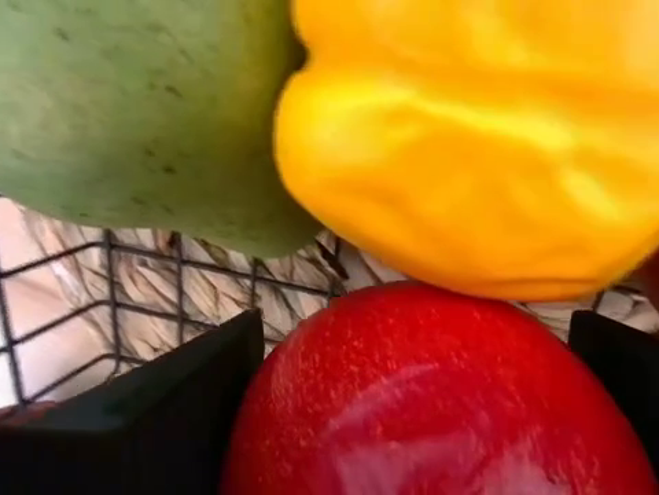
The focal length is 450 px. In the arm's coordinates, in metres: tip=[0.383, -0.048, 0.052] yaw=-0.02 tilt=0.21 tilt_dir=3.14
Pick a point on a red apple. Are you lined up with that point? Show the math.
Red apple: pixel (419, 396)
Going straight down, the gripper lands at: (424, 326)
Offset right in the image ≈ 0.004 m
Offset up in the image ≈ 0.012 m (measured in the arm's xy plane; from this camera angle, the point appears below the landing spot)
Image right, in the arm's axes = (cos(yaw), sin(yaw)) = (cos(-0.02), sin(-0.02)) = (1.000, -0.020)
Image up, in the arm's axes = (-sin(yaw), cos(yaw)) = (0.020, 1.000)
Move = offset right × image right + offset up × image up = 0.004 × (1.000, -0.020) + 0.012 × (0.020, 1.000) = (0.004, 0.012) m
Goal = tip + move = (0.383, -0.048) + (0.004, 0.012) = (0.387, -0.036) m
Distance to move = √(0.004² + 0.012²) = 0.013 m
Lined up (within 0.02 m)? 0.013 < 0.02, so yes
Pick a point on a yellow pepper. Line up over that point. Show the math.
Yellow pepper: pixel (501, 125)
Going straight down, the gripper lands at: (424, 326)
Offset right in the image ≈ 0.013 m
Offset up in the image ≈ 0.050 m
Image right, in the arm's axes = (cos(yaw), sin(yaw)) = (cos(-0.02), sin(-0.02)) = (1.000, -0.020)
Image up, in the arm's axes = (-sin(yaw), cos(yaw)) = (0.020, 1.000)
Move = offset right × image right + offset up × image up = 0.013 × (1.000, -0.020) + 0.050 × (0.020, 1.000) = (0.014, 0.050) m
Goal = tip + move = (0.383, -0.048) + (0.014, 0.050) = (0.397, 0.002) m
Distance to move = √(0.014² + 0.050²) = 0.052 m
Lined up before moving (within 0.02 m)? 0.052 ≥ 0.02, so no
